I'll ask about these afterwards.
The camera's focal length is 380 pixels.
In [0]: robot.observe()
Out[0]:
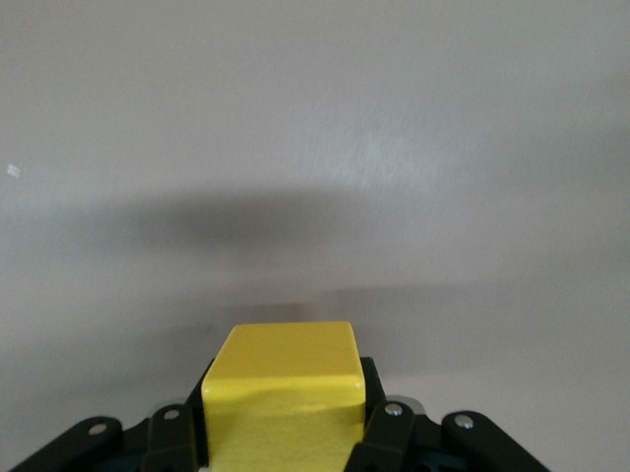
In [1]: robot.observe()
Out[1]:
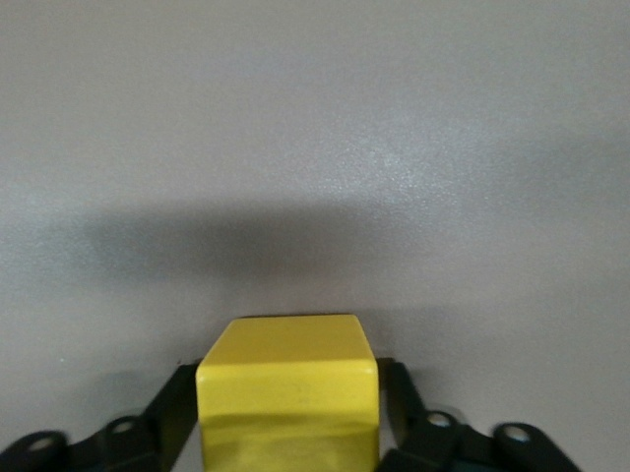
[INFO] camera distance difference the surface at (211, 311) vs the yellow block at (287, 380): 5 cm
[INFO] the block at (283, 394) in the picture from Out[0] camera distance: 11 cm
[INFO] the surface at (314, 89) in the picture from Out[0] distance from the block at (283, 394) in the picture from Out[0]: 14 cm
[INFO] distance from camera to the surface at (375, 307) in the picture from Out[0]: 20 cm
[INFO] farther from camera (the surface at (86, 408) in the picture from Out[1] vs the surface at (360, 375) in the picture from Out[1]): the surface at (86, 408) in the picture from Out[1]
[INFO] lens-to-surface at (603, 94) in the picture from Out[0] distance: 19 cm
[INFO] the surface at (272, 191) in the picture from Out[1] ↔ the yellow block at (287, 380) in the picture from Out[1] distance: 7 cm
